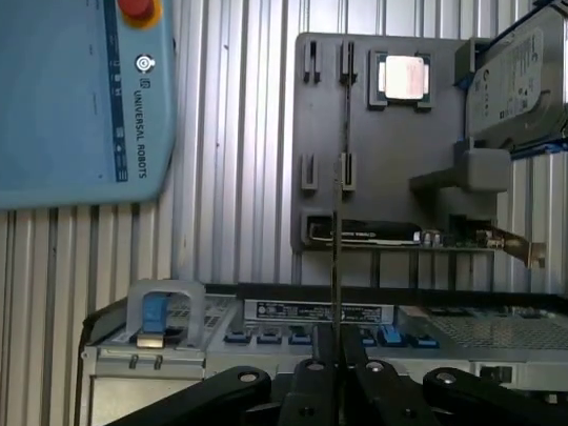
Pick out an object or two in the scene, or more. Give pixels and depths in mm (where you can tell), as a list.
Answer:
- light-blue teach pendant (54, 88): 384 mm
- ram (335, 247)

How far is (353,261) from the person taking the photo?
413 millimetres

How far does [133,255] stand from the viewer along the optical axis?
1.347 feet

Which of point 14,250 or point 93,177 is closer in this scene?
point 93,177

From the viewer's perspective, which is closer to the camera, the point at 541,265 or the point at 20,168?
the point at 541,265

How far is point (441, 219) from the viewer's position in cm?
40.3

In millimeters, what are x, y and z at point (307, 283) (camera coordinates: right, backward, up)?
(24, -412, -70)

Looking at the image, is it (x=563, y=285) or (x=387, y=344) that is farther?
(x=563, y=285)

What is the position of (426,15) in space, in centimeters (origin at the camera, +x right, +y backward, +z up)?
(14.8, -41.7, 20.5)

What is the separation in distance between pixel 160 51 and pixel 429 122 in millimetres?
265

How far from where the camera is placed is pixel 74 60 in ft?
1.253

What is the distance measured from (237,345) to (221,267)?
0.527 ft

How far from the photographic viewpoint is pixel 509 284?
1.353 ft

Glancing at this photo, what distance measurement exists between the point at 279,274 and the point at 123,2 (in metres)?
0.280

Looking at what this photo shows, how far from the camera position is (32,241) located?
1.361 feet

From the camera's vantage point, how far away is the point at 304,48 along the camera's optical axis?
0.404m

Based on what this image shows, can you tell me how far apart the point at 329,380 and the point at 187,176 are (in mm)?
337

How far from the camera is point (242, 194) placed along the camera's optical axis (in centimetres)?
41.3
